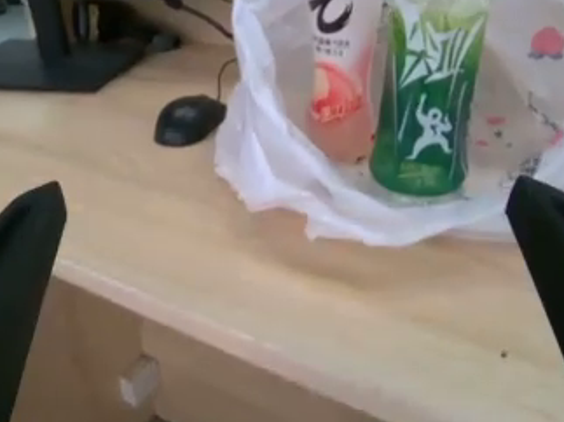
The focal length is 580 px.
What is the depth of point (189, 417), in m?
1.432
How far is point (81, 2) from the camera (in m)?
0.857
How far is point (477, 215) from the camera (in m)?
0.362
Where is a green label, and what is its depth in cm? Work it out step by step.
Location: (435, 44)
Opposite edges: (384, 86), (472, 97)
Size in the image = sqrt((472 - 384)**2 + (97 - 86)**2) = 89 px
Actual size ~ 5.6 cm
Depth = focal length * actual size / size in the image = 580 * 5.6 / 89 = 36.5 cm
